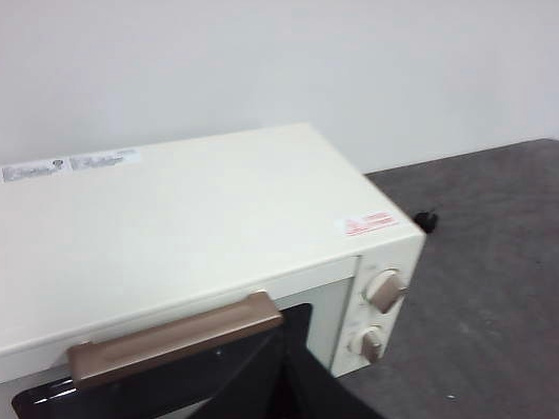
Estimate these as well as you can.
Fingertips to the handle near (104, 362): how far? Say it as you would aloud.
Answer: twenty centimetres
